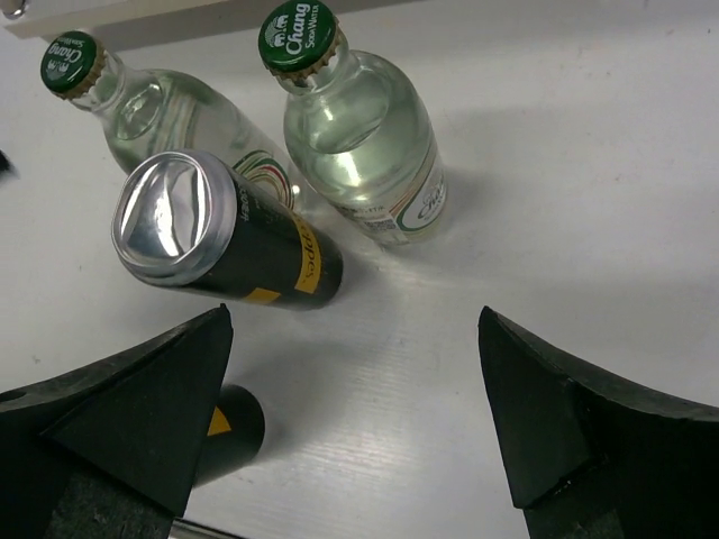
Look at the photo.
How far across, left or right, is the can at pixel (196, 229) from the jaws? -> Left: 5.9 centimeters.
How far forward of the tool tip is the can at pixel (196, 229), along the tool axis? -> Approximately 3.4 centimeters.
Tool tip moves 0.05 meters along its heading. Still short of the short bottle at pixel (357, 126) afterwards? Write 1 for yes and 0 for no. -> 1
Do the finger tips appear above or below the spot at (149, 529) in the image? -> Above.
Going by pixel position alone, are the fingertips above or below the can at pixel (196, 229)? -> Below.
